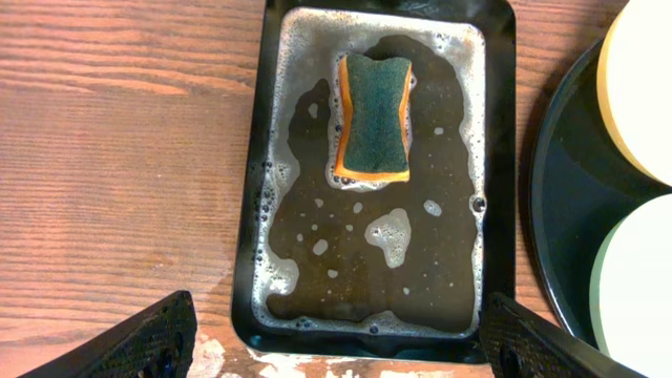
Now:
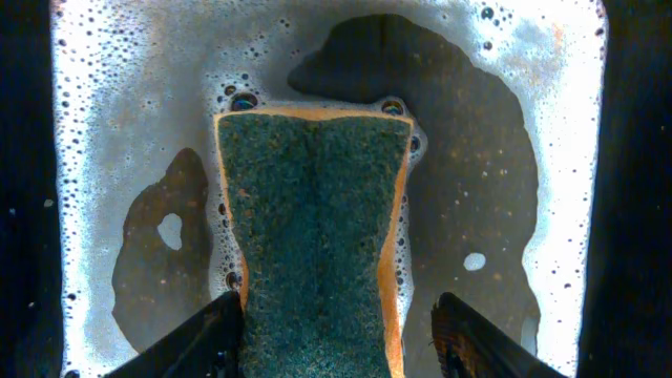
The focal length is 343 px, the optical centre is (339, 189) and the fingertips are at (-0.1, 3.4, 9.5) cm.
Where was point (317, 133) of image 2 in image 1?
[379, 63]
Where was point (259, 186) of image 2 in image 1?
[360, 76]
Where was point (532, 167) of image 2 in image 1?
[461, 93]
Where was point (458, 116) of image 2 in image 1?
[429, 73]
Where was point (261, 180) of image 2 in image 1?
[360, 74]
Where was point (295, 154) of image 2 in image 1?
[372, 67]
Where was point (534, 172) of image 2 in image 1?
[462, 95]
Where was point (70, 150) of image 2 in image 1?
[279, 75]
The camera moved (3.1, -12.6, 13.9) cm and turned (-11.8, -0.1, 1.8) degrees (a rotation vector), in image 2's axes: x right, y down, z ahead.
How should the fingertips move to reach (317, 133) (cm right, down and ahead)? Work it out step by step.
In image 1: (379, 63)
Lens distortion: small
Corrected for the turn = (379, 63) rotated by (11.8, 0.1, -1.8) degrees = (378, -27)
Parallax in y = -27 - 133 = -160 px
Pixels from centre = -27 - 189 = -216 px
Depth = (focal length * move down - pixels from centre * move ahead) / parallax = (343 * (-12.6) - (-216) * 13.9) / (-160) = (-4321.8 - (-3002.4)) / (-160) = -1319.4 / (-160) = 8.2 cm
Right of the camera = (x - centre x) * depth / focal length = (317 - 339) * 8.2 / 343 = -0.5 cm
Down from the camera = (y - centre y) * depth / focal length = (133 - 189) * 8.2 / 343 = -1.3 cm
From the fingertips = (right, down, depth) - fingertips = (-0.5, -1.3, 8.2) - (-0.1, 3.4, 9.5) = (-0.4, -4.7, -1.3) cm
Between the fingers? no
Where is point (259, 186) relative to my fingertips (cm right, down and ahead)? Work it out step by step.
In image 1: (360, 76)
Lens distortion: small
Corrected for the turn = (360, 76) rotated by (11.8, 0.1, -1.8) degrees = (358, -10)
Parallax in y = -10 - 186 = -196 px
Pixels from centre = -10 - 189 = -199 px
Depth = (focal length * move down - pixels from centre * move ahead) / parallax = (343 * (-12.6) - (-199) * 13.9) / (-196) = (-4321.8 - (-2766.1)) / (-196) = -1555.7 / (-196) = 7.9 cm
Right of the camera = (x - centre x) * depth / focal length = (259 - 339) * 7.9 / 343 = -1.8 cm
Down from the camera = (y - centre y) * depth / focal length = (186 - 189) * 7.9 / 343 = -0.1 cm
From the fingertips = (right, down, depth) - fingertips = (-1.8, -0.1, 7.9) - (-0.1, 3.4, 9.5) = (-1.7, -3.5, -1.6) cm
Between the fingers? no
